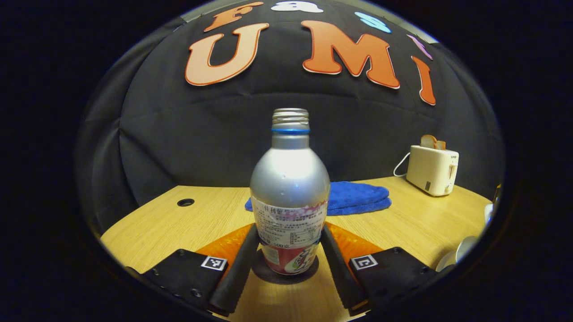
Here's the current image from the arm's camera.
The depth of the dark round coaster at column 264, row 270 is five inches.
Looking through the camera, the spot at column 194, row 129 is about fourteen inches away.
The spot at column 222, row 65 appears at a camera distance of eleven inches.
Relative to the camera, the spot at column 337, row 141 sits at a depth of fifteen inches.
